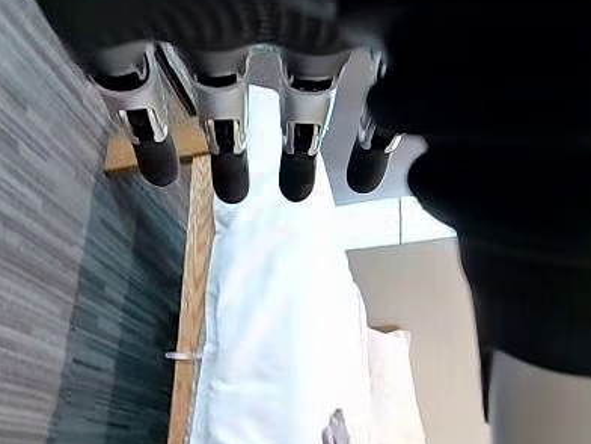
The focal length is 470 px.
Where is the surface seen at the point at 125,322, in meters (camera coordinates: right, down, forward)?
(-0.451, 0.267, 1.229)

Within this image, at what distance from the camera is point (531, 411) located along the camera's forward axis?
0.087 meters

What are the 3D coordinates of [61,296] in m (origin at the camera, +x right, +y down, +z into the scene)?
(-0.512, 0.164, 1.021)

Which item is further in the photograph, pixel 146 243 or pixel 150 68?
pixel 146 243

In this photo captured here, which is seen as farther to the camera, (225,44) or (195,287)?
(195,287)

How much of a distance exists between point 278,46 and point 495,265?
0.062 meters

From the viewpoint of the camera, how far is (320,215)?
114.9cm

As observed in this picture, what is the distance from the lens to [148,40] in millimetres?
92

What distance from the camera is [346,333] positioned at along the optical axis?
3.579 ft

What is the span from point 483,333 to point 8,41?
1.195 metres

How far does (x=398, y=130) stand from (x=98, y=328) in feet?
3.890

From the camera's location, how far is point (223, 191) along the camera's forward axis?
0.638 ft

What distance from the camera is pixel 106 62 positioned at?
0.108 metres

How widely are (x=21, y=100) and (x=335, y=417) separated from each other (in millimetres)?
924

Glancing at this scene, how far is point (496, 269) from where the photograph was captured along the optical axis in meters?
0.078

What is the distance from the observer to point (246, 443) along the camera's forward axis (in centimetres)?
81.4

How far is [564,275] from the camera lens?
7.1 cm

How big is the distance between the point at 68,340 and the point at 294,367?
517 millimetres

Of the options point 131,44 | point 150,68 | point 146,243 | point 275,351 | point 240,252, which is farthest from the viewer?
point 146,243

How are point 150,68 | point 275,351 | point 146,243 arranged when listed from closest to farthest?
point 150,68
point 275,351
point 146,243

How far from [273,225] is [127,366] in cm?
55.5

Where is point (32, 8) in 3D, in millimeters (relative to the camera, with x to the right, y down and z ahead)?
(-579, -462, 1128)

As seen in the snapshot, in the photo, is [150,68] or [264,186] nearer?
[150,68]
